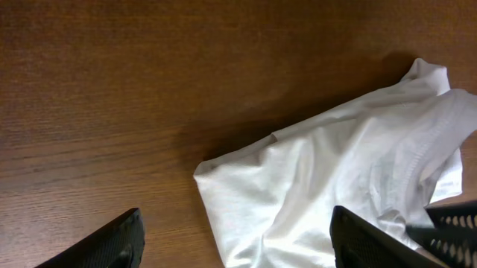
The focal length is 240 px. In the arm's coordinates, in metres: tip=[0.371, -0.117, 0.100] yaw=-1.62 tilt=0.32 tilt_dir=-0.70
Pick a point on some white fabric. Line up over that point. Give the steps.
White fabric: pixel (361, 158)
Going straight down, the gripper lands at: (212, 148)
Offset right in the picture ~ 0.133 m
Offset up in the picture ~ -0.011 m
Picture right, in the arm's axes = (cos(yaw), sin(yaw)) = (cos(-1.62), sin(-1.62)) = (-0.049, -0.999)
Picture up, in the arm's axes = (-sin(yaw), cos(yaw)) = (0.999, -0.049)
Move = offset right * picture right + offset up * picture up = 0.133 * (-0.049, -0.999) + (-0.011) * (0.999, -0.049) = (-0.018, -0.132) m
Goal = tip + move = (0.371, -0.117) + (-0.018, -0.132) = (0.353, -0.249) m
Length of the move = sqrt((-0.018)**2 + (-0.132)**2) = 0.133 m
Lined up before the move (within 0.02 m)? 0.133 >= 0.02, so no
